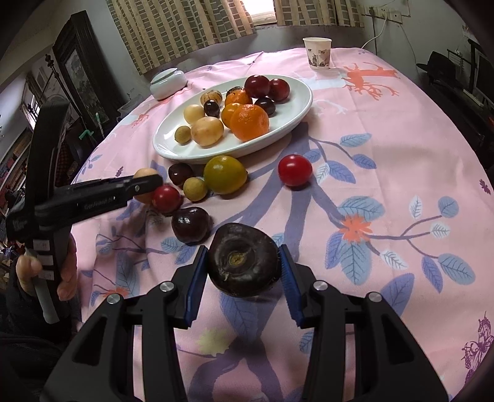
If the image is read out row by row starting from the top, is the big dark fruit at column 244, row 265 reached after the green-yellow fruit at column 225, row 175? yes
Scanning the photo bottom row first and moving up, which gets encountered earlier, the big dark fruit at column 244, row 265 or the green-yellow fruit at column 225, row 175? the big dark fruit
